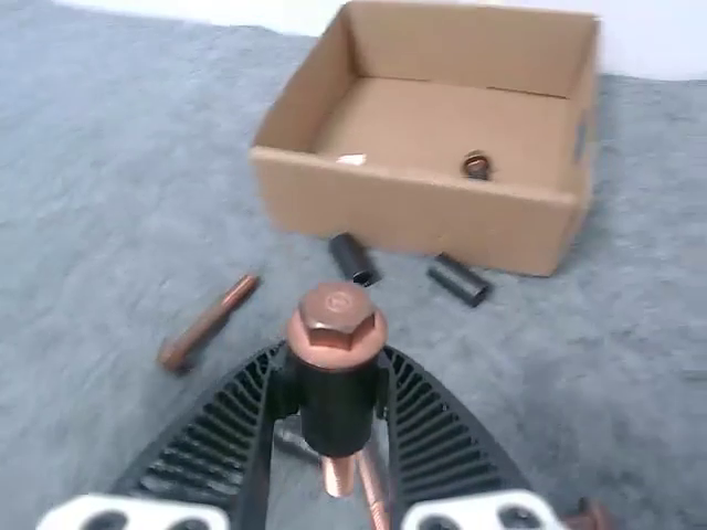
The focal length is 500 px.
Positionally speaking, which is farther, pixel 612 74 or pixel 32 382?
pixel 612 74

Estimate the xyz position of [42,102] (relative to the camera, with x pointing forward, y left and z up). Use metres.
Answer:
(0.459, 0.297, 0.151)

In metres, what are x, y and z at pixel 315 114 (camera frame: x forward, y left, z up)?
(0.386, 0.038, 0.117)

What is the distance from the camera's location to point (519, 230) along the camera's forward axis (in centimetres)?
28.0

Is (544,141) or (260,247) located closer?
(260,247)

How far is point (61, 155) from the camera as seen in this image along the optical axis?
1.351 ft

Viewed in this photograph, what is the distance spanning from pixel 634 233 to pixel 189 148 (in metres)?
0.335

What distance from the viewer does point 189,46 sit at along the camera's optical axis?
49.7 cm

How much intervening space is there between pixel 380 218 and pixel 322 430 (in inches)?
7.74

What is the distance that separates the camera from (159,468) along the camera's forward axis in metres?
0.079

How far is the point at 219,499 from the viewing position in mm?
75

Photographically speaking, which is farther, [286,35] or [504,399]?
[286,35]

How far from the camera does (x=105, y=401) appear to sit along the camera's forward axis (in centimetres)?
28.3

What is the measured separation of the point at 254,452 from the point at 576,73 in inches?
15.47

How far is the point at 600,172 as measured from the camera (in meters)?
0.356

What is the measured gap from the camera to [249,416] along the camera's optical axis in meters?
0.095

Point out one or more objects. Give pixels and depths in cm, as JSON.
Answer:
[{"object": "short black cylindrical sleeve", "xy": [333, 411], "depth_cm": 11.6}, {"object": "copper hex-head bolt", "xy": [337, 322], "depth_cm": 10.4}]

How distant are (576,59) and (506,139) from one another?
7.9cm
